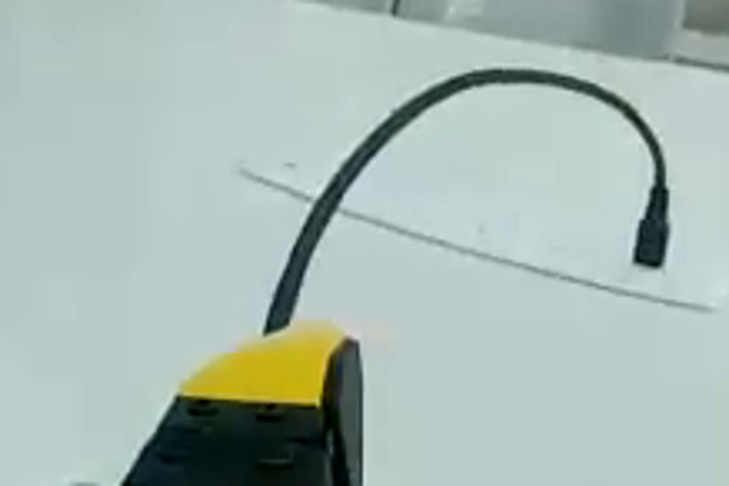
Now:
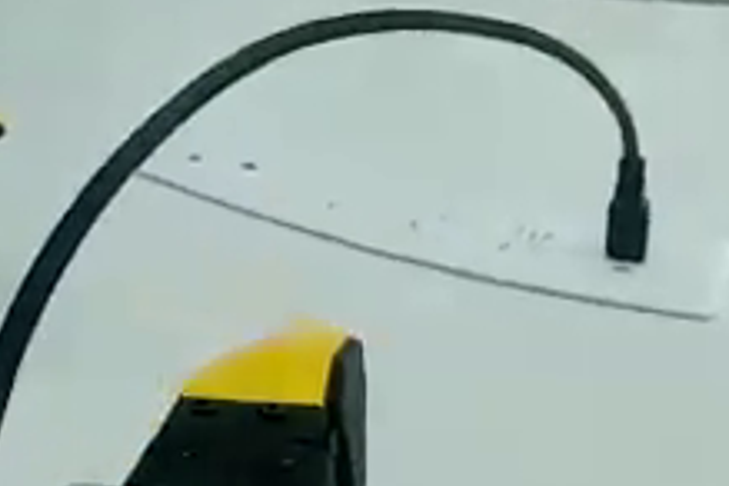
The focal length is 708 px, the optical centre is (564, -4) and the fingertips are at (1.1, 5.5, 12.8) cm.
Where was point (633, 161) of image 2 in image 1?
[660, 190]
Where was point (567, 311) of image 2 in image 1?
[578, 295]
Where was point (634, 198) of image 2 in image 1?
[658, 218]
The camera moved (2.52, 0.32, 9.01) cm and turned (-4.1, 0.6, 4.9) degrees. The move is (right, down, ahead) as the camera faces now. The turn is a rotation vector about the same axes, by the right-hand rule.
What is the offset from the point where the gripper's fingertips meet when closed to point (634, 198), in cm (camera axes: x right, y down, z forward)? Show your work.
In image 1: (658, 218)
Lens distortion: too large to triangulate
Depth by eye ≈ 26.0 cm
Right of the camera ≈ 2.6 cm
Down from the camera ≈ 7.7 cm
From the fingertips = (right, down, depth) - fingertips = (2.6, 7.7, 26.0) - (1.1, 5.5, 12.8) = (1.5, 2.2, 13.2) cm
Between the fingers? no
